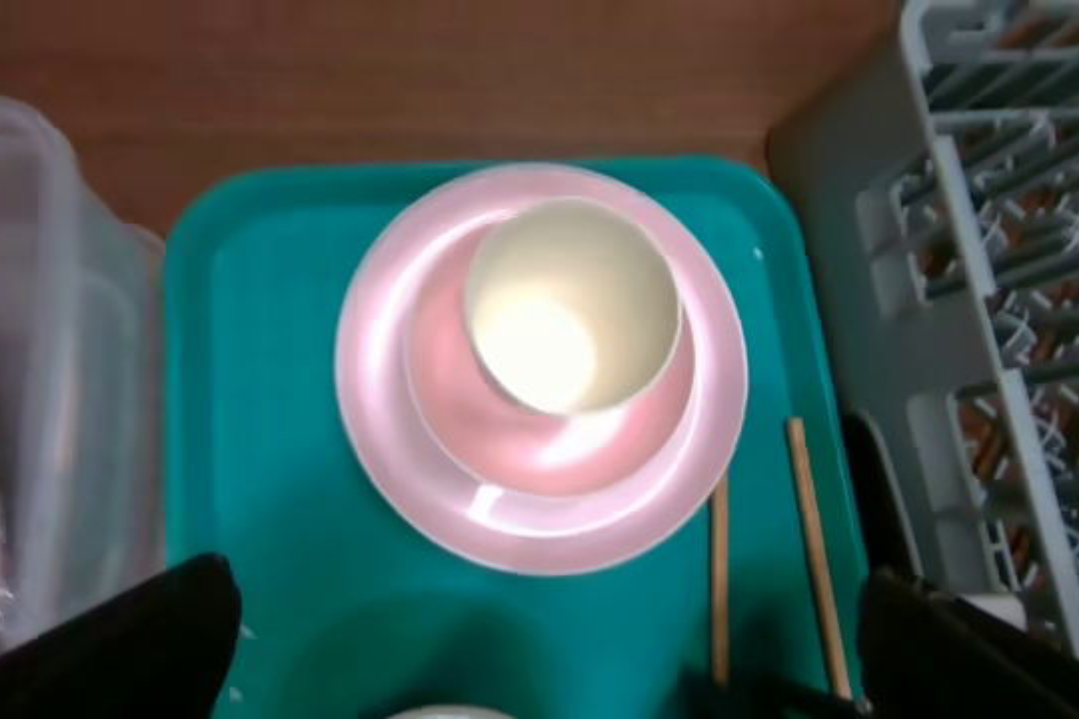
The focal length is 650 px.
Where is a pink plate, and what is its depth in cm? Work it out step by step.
Position in the image: (524, 532)
Edges: (541, 164), (541, 574)
Size in pixels = 574 - 164 = 410 px
Actual size: about 18.4 cm
Depth = focal length * actual size / size in pixels = 650 * 18.4 / 410 = 29.2 cm
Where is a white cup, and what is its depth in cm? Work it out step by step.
Position in the image: (574, 306)
Edges: (530, 208), (613, 407)
Size in pixels = sqrt((613 - 530)^2 + (407 - 208)^2) = 216 px
Actual size: about 7.4 cm
Depth = focal length * actual size / size in pixels = 650 * 7.4 / 216 = 22.3 cm
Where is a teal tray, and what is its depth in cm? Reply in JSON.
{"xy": [392, 628], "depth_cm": 27.7}
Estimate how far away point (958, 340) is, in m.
0.256
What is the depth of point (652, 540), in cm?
28.2
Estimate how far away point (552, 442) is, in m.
0.296
